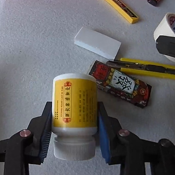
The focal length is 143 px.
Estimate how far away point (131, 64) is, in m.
0.145
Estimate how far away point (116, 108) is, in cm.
12.9
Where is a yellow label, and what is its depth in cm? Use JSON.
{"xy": [75, 98], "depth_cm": 9.5}
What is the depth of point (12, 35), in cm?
16.8
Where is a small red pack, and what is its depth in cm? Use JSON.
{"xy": [121, 86], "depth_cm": 12.8}
